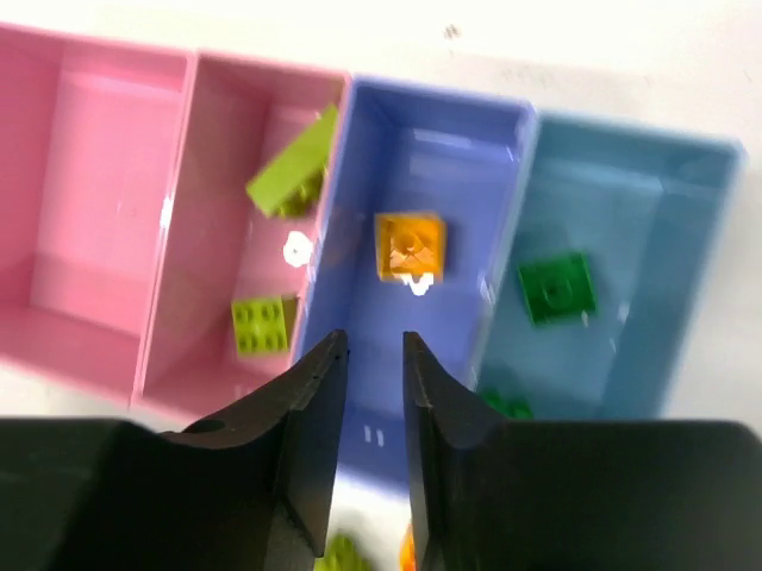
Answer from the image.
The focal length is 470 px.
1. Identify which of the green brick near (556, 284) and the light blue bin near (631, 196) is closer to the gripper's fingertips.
the green brick
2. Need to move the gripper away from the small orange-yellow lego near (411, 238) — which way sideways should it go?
left
